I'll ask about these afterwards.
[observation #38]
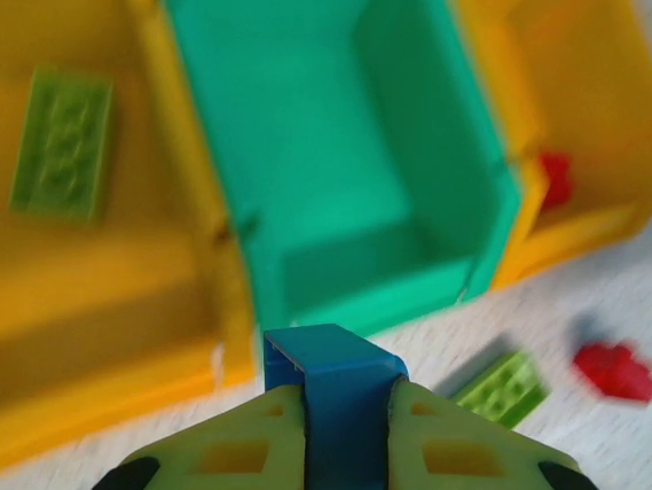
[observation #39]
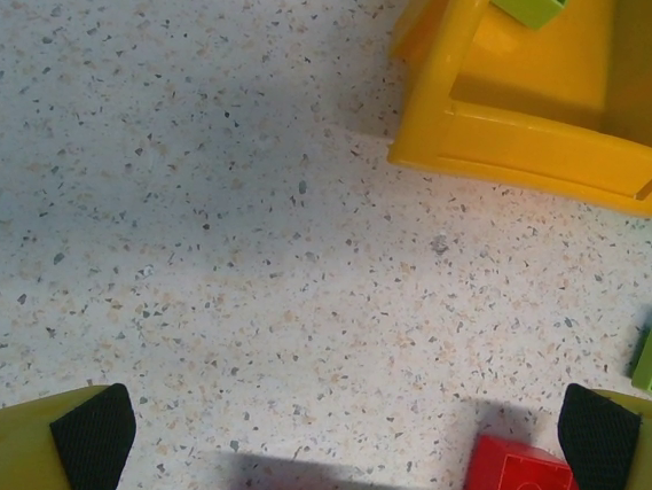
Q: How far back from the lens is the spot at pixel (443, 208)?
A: ~194 millimetres
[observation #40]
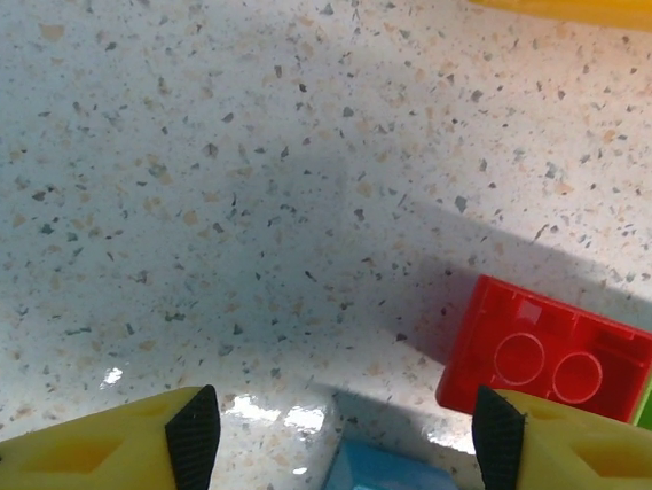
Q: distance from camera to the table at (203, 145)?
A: ~113 millimetres
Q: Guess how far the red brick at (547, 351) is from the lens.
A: ~104 millimetres
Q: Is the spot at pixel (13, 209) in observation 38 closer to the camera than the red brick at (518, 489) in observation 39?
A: No
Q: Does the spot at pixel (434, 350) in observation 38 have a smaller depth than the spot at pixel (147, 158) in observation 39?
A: No
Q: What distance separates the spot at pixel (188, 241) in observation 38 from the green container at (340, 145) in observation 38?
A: ~99 millimetres
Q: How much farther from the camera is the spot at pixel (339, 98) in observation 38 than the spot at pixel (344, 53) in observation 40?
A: 144 millimetres
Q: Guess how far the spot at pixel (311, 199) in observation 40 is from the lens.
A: ~117 millimetres
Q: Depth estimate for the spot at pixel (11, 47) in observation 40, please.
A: ~107 millimetres
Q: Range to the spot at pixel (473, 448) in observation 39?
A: ~190 millimetres
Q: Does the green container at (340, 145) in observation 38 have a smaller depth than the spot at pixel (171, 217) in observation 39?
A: No
